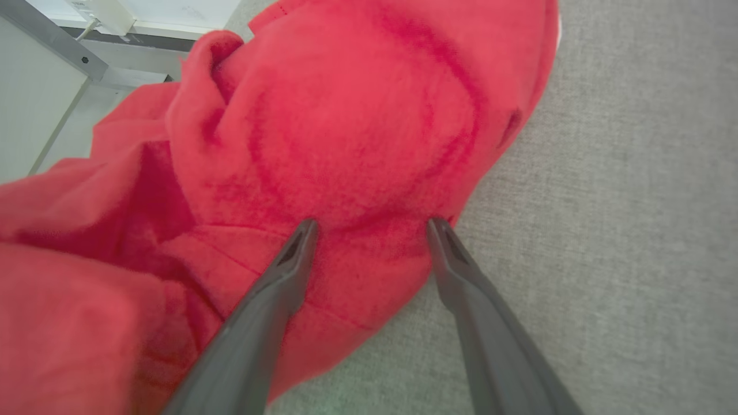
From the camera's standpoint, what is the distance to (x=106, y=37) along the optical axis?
538 mm

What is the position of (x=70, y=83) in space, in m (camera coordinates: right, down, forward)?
(-0.575, -0.262, 0.494)

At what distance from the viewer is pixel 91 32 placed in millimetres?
526

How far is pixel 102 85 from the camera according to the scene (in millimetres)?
493

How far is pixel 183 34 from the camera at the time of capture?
505mm

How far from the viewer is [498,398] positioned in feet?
0.18

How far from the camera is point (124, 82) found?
1.580 ft

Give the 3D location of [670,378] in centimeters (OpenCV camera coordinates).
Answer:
(8.6, 4.6, 7.3)

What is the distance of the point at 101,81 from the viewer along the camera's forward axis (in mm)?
480

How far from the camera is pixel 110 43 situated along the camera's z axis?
550mm

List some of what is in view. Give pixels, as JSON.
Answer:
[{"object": "crumpled red garment", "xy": [345, 127]}]
